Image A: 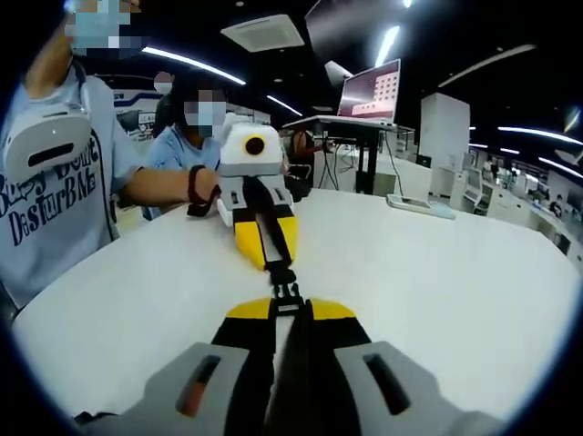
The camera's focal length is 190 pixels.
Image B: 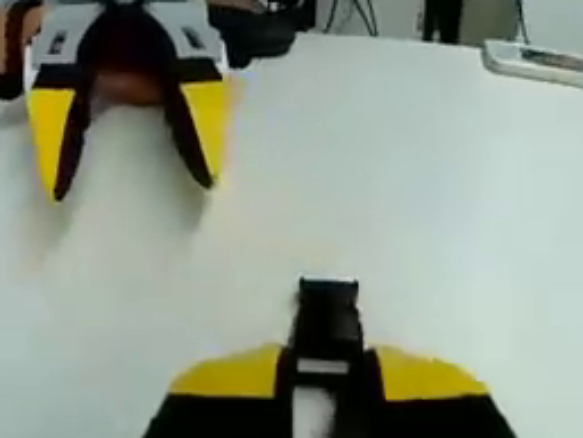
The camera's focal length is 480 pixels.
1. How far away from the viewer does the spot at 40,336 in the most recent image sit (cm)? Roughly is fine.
14 cm
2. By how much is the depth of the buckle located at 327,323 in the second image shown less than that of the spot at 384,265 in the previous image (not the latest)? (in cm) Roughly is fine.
4 cm
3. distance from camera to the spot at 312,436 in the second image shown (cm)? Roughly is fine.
11 cm
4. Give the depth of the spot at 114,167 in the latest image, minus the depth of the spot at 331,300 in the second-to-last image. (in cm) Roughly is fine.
9 cm
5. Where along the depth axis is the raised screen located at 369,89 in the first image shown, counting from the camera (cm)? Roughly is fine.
53 cm
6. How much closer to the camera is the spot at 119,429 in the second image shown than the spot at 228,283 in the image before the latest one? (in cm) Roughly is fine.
3 cm
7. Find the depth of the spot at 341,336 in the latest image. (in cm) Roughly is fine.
13 cm
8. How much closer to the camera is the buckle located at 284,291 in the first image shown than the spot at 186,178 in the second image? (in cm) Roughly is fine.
8 cm
